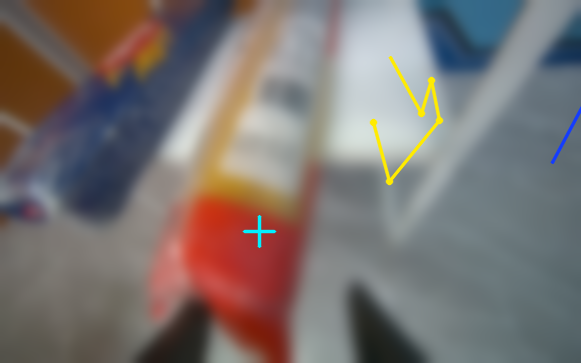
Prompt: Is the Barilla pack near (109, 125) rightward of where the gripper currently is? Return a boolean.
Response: False

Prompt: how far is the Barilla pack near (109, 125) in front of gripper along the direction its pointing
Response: 67 millimeters

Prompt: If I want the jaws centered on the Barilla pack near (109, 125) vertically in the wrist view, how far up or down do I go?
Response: Up by 56 millimeters

